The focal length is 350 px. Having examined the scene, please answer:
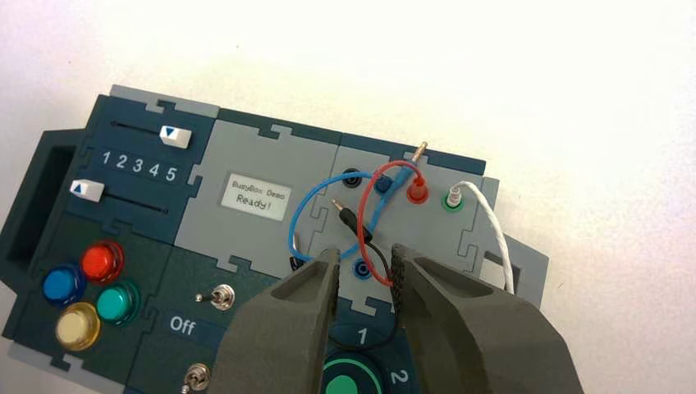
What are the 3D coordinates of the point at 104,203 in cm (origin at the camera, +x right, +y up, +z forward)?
(-18.3, -0.4, 26.6)

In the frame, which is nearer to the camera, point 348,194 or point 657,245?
point 348,194

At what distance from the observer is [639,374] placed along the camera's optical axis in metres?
0.27

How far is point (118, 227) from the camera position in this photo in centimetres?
26.1

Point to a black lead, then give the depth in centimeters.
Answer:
(348, 217), 22.6 centimeters

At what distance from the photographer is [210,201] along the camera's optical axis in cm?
25.5

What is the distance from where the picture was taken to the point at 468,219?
0.726ft

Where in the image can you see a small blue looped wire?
(299, 211)

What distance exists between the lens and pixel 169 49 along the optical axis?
388mm

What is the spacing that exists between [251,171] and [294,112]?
0.12 m

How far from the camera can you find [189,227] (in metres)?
0.25

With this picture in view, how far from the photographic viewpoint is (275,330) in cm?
7.3

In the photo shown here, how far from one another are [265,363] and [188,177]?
0.728 feet

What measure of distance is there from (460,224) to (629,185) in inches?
7.17

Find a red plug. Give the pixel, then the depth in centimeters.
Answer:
[417, 192], 22.6 centimeters

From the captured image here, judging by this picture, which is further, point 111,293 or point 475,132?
point 475,132

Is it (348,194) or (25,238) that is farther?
(25,238)

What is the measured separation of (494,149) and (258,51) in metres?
0.26

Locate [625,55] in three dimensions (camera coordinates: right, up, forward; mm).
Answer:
(253, 128, 309)

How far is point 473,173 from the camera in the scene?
0.744 feet
